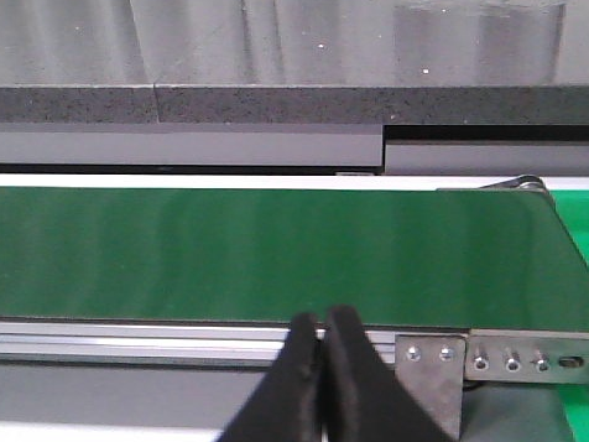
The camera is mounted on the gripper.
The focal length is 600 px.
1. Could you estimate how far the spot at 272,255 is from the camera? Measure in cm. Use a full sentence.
The spot at 272,255 sits 35.6 centimetres from the camera.
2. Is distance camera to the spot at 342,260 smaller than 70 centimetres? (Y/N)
Y
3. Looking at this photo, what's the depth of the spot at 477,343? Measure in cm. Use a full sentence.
From the lens, the spot at 477,343 is about 28.4 centimetres away.
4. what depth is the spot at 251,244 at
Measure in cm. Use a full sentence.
The depth of the spot at 251,244 is 36.9 centimetres.
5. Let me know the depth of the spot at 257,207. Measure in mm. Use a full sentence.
In this image, the depth of the spot at 257,207 is roughly 408 millimetres.
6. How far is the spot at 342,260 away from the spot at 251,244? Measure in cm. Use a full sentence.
The segment joining the spot at 342,260 and the spot at 251,244 has a length of 5.8 centimetres.
